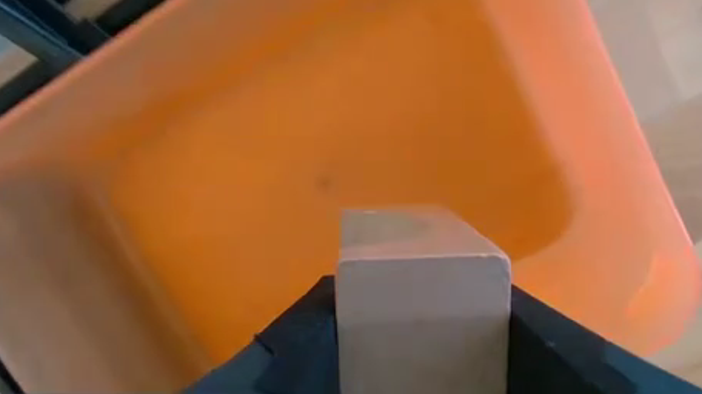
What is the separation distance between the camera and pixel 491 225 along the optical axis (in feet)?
0.607

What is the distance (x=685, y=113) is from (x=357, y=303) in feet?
0.480

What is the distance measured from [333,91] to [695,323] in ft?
0.522

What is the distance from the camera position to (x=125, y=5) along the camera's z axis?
0.183m

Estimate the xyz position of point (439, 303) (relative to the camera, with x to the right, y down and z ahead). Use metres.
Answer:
(0.015, 0.018, 0.083)

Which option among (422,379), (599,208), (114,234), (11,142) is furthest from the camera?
(114,234)

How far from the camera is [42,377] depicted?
0.161m

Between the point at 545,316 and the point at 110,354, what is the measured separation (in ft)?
0.521

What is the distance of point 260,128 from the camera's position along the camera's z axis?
0.195m

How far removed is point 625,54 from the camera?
166 mm

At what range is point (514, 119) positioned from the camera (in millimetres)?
177

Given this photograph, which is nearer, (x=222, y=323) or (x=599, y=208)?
(x=599, y=208)

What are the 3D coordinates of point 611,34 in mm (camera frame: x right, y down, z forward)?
(88, -54, 166)

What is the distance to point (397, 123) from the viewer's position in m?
0.186

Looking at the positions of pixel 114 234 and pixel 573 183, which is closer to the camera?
pixel 573 183

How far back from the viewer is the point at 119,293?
19.6 cm

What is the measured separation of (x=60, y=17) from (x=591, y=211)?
0.623 ft

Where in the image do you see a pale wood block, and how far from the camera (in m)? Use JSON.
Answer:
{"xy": [424, 300], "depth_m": 0.083}
